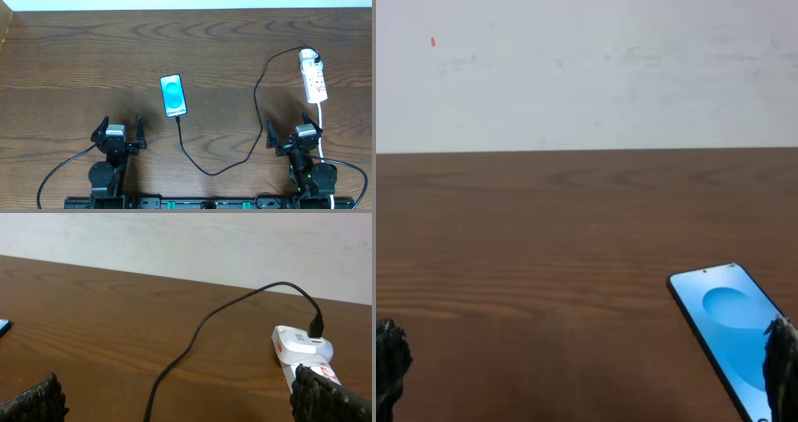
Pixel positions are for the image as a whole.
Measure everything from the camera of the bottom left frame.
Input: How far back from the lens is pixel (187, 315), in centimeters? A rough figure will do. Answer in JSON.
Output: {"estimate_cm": 47}
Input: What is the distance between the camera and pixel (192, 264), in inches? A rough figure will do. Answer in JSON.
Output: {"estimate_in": 24}
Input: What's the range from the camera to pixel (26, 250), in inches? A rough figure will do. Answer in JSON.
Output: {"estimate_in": 25}
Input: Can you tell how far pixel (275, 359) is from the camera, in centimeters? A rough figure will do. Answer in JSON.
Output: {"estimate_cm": 38}
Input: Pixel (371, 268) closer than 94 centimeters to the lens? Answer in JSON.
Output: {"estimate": true}
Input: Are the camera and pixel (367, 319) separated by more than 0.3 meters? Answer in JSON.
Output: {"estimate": true}
